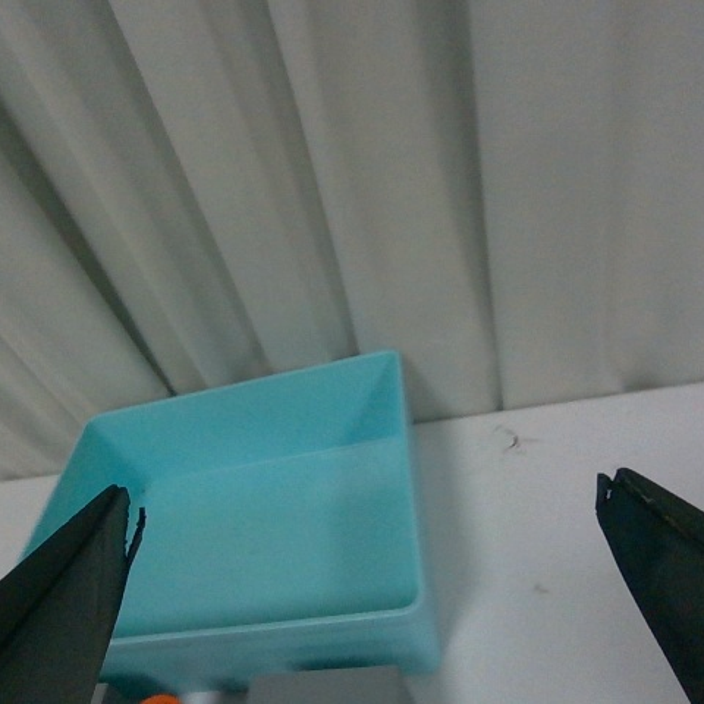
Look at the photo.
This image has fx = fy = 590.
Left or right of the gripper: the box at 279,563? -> left
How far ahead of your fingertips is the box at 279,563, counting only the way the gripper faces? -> 264 mm
